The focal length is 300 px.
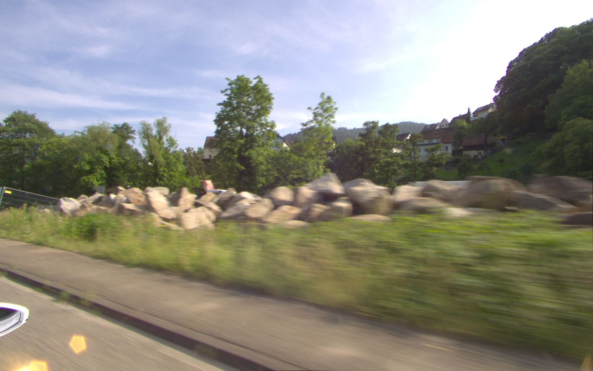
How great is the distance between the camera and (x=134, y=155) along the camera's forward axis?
3938 centimetres

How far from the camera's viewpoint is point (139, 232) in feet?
23.0

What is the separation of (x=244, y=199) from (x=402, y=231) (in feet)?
21.8

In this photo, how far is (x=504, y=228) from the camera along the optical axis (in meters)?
5.00

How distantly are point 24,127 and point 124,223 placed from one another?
145 ft

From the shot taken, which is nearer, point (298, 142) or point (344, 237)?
point (344, 237)

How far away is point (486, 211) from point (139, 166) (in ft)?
153

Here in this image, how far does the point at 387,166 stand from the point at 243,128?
37.6 metres

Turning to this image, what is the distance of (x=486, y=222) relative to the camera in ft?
16.7

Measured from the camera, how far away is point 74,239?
8.82 m

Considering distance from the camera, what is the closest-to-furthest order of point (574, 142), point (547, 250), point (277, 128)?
point (547, 250), point (277, 128), point (574, 142)

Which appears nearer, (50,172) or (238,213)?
(238,213)

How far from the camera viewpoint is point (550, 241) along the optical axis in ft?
12.2

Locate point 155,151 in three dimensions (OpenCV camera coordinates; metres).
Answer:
(-16.80, -4.56, 36.14)

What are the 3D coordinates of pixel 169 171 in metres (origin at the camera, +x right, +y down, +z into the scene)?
(-16.98, -2.57, 40.33)

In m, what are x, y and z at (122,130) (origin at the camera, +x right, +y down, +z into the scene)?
(-23.92, -7.96, 41.57)

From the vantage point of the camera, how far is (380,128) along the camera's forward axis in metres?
70.4

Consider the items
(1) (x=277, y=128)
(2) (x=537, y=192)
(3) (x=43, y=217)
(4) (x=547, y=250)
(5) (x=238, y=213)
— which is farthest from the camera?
(1) (x=277, y=128)

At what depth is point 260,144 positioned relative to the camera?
104 feet

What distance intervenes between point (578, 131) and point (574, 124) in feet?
14.9

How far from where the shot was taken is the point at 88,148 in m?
38.5

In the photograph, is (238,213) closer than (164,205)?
Yes

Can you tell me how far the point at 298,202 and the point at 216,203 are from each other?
409 centimetres
